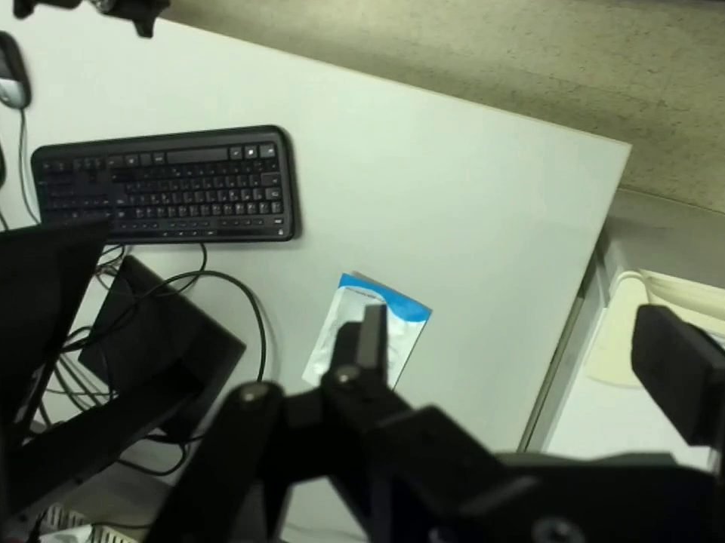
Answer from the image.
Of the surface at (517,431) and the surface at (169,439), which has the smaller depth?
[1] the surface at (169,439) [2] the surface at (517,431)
[2] the surface at (517,431)
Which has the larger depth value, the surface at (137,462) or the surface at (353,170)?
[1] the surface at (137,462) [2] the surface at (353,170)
[1] the surface at (137,462)
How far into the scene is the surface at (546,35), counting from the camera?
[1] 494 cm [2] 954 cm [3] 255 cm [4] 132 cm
[4] 132 cm
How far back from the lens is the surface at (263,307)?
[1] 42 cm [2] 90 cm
[2] 90 cm
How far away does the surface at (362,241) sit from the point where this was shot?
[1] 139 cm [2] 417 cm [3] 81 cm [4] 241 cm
[3] 81 cm
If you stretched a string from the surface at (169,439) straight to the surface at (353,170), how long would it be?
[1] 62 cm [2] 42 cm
[1] 62 cm
